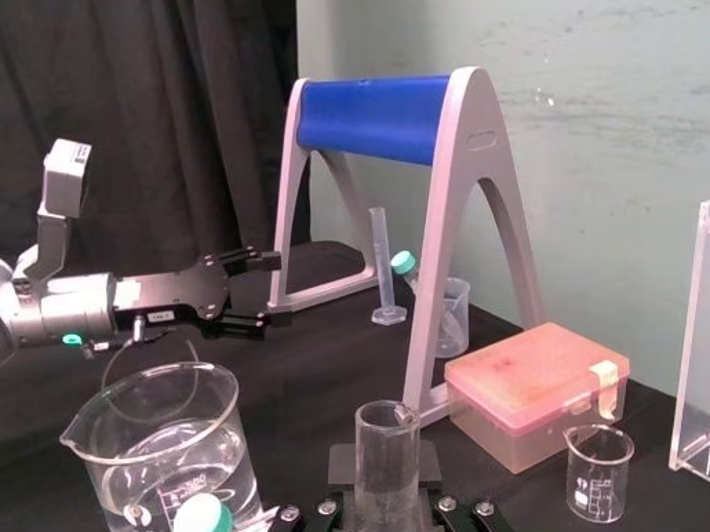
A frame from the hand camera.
Question: Of the two, the spot at (236, 153) and the spot at (275, 346), which one is farther back? Answer in a sentence.
Answer: It would be the spot at (236, 153).

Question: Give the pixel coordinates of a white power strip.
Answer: I can't spot any white power strip.

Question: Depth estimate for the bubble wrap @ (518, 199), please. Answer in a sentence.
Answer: No bubble wrap in view, so I can't say.

